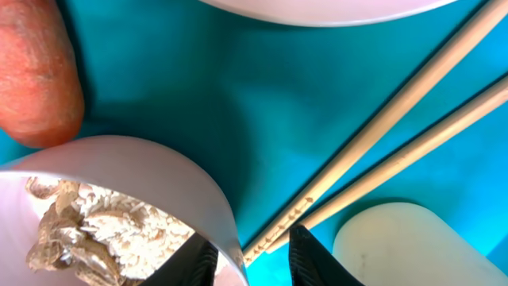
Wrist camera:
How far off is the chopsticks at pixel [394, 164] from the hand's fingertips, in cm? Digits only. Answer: 7.2
